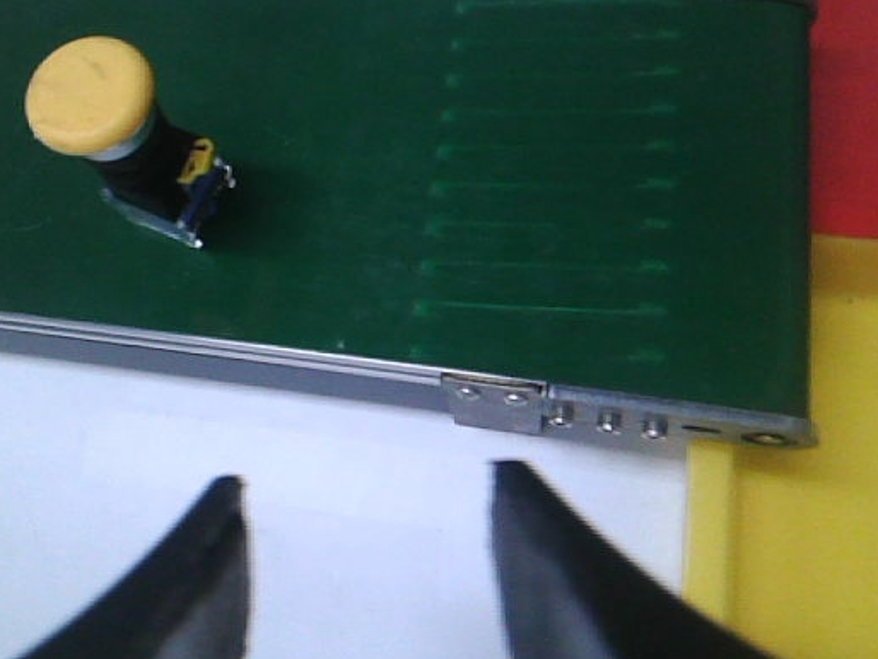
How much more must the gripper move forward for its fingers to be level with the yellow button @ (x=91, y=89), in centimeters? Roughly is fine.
15
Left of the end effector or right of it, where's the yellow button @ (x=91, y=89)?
left
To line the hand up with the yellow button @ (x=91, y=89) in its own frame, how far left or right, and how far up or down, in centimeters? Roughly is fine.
left 8 / up 4
